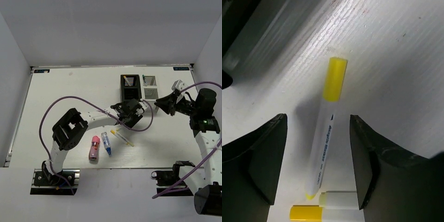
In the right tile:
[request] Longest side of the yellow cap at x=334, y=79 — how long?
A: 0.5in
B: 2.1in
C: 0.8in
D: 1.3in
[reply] D
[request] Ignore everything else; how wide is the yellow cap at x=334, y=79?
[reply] 0.5in
